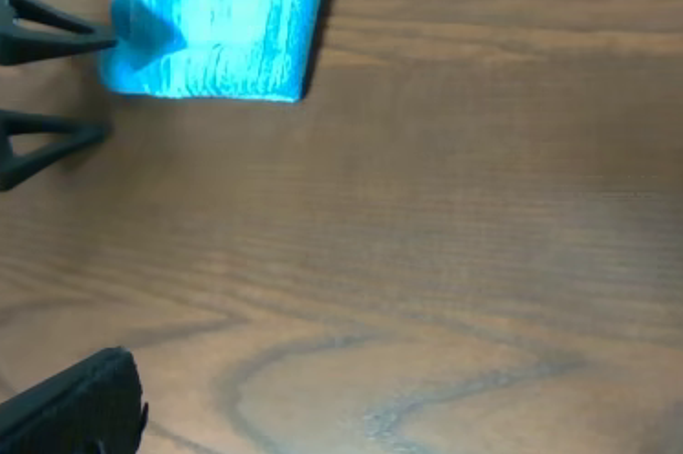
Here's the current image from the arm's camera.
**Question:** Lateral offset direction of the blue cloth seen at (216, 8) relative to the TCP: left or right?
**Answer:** left

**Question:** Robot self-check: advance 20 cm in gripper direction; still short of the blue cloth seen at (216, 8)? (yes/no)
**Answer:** yes

